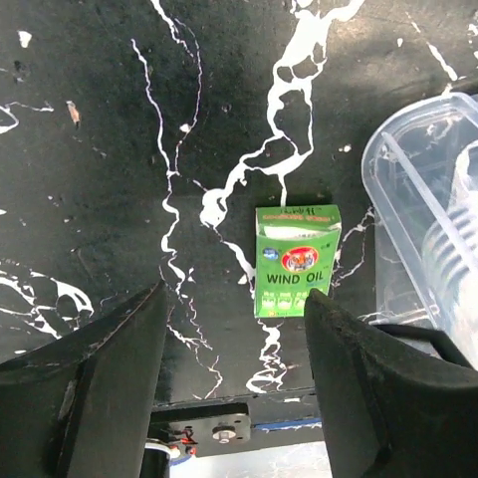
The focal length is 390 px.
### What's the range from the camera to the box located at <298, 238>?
Roughly 6.1 inches from the viewpoint.

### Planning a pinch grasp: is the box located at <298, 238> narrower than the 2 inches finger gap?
Yes.

